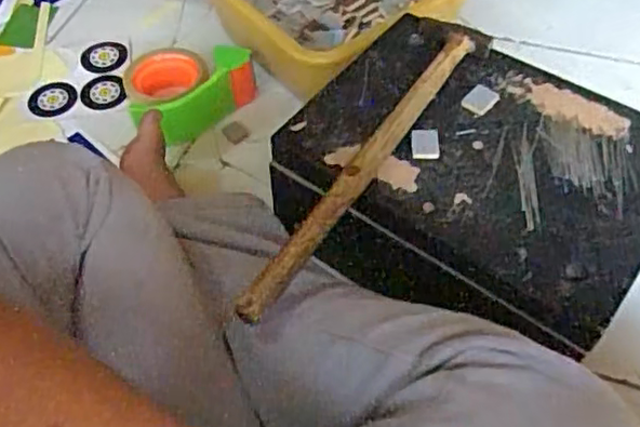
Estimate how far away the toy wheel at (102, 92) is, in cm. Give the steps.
Edges: (79, 94), (126, 94)
Actual span ≈ 5.5 cm
Span in pixels = 126 - 79 = 47 px
Focal length ≈ 670 px
Depth = focal length · actual span / span in pixels = 670 · 5.5 / 47 = 78.4 cm
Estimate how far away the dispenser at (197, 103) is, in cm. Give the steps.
Edges: (133, 122), (247, 48)
Actual span ≈ 15.2 cm
Span in pixels = √((247 - 133)² + (122 - 48)²) = 136 px
Depth = focal length · actual span / span in pixels = 670 · 15.2 / 136 = 74.9 cm
